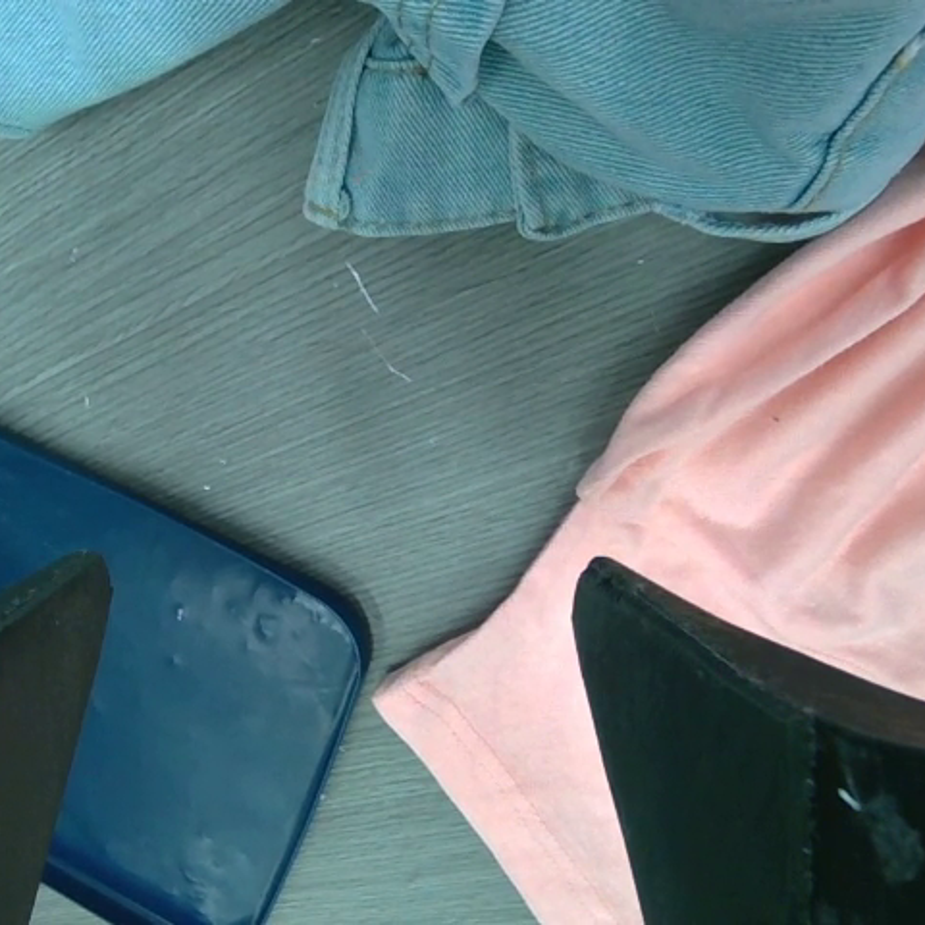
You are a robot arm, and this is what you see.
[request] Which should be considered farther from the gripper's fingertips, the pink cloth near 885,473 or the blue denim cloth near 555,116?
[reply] The pink cloth
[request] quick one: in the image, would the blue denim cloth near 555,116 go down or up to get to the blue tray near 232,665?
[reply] Down
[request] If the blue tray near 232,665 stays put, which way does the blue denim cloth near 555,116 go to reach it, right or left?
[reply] Left
